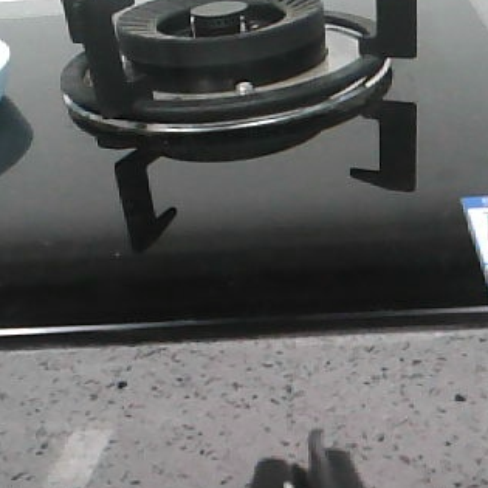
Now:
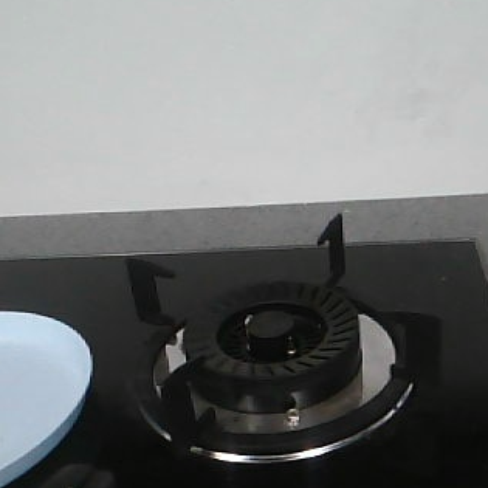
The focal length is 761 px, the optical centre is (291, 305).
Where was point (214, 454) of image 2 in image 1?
[150, 127]
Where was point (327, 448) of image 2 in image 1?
[284, 115]
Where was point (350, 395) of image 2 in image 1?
[312, 75]
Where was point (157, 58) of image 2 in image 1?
out of view
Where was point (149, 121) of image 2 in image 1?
out of view
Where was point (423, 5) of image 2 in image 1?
out of view
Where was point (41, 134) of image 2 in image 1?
out of view
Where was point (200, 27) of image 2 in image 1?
out of view
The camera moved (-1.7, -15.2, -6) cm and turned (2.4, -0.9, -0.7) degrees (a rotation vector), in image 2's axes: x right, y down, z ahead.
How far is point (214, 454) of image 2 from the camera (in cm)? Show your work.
Same point in image 1: (150, 127)
Lens distortion: small
Corrected for the turn = (150, 127) rotated by (-2.4, 0.9, 0.7) degrees = (165, 159)
Parallax in y = 159 - 454 = -295 px
Pixels from centre = 159 - 305 = -146 px
Depth = (focal length * move down - pixels from centre * move ahead) / parallax = (761 * (-15.2) - (-146) * (-6)) / (-295) = (-11567.2 - 876) / (-295) = -12443.2 / (-295) = 42.2 cm
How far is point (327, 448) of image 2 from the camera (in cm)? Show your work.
Same point in image 1: (284, 115)
Lens distortion: small
Corrected for the turn = (284, 115) rotated by (-2.4, 0.9, 0.7) degrees = (298, 149)
Parallax in y = 149 - 448 = -299 px
Pixels from centre = 149 - 305 = -156 px
Depth = (focal length * move down - pixels from centre * move ahead) / parallax = (761 * (-15.2) - (-156) * (-6)) / (-299) = (-11567.2 - 936) / (-299) = -12503.2 / (-299) = 41.8 cm
